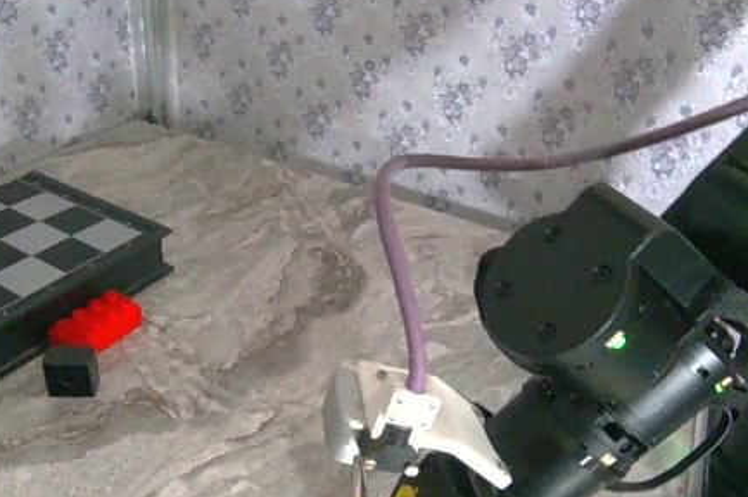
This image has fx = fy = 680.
If this photo were flipped vertically, which side would the red block located at (111, 318) be on, left or right?
left
Which direction of camera yaw, right or left, would bring the checkerboard located at (30, 245) closer to the middle of the image?
left
